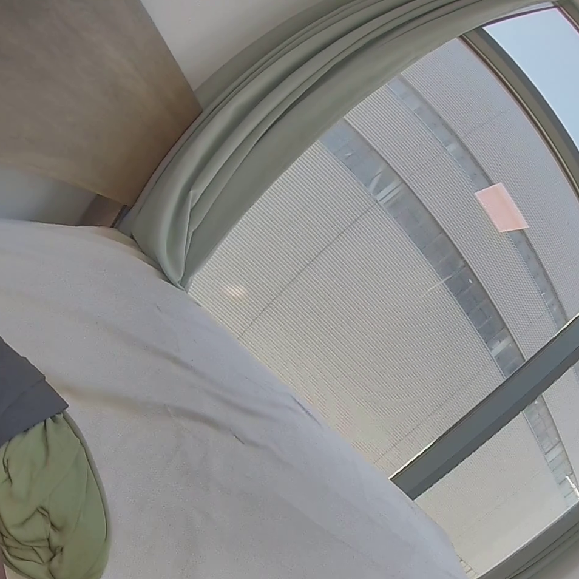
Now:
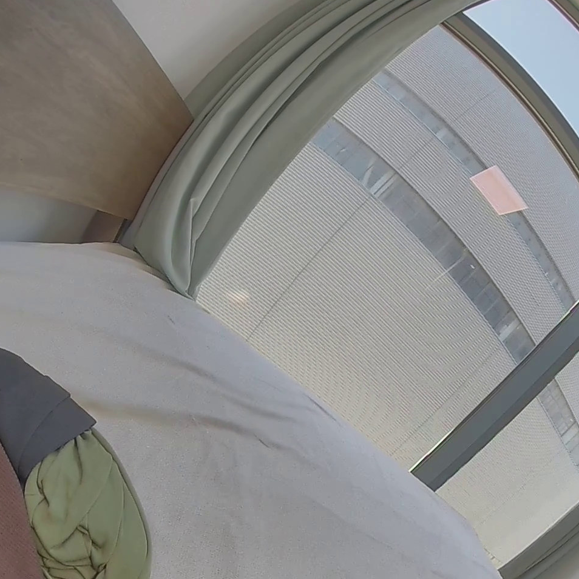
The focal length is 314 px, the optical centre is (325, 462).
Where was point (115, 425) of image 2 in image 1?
[88, 410]
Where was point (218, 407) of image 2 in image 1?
[196, 400]
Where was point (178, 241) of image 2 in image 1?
[174, 231]
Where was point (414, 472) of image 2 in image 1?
[394, 480]
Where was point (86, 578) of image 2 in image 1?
[43, 559]
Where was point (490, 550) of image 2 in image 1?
[466, 562]
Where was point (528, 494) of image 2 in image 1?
[507, 509]
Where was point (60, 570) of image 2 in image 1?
[18, 549]
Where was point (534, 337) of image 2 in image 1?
[525, 354]
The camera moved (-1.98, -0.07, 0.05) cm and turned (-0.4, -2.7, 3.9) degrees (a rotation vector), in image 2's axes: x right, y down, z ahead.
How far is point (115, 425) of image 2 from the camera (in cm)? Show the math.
Match in image 1: (88, 410)
Lens distortion: too large to triangulate
Estimated depth ~ 31.4 cm
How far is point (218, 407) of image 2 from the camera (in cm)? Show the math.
Match in image 1: (196, 400)
Lens distortion: too large to triangulate
Estimated depth ~ 52.3 cm
